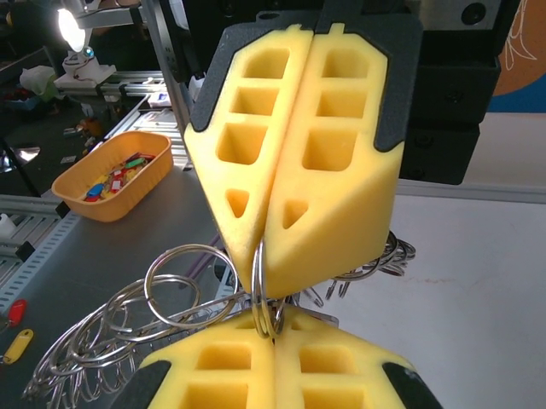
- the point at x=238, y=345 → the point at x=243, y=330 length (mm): 5
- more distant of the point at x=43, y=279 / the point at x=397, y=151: point at x=43, y=279
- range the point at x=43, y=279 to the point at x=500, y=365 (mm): 701
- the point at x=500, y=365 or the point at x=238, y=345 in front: point at x=238, y=345
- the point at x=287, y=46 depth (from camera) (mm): 84
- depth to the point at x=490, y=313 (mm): 470
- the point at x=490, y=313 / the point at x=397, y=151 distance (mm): 521
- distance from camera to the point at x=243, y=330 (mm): 77
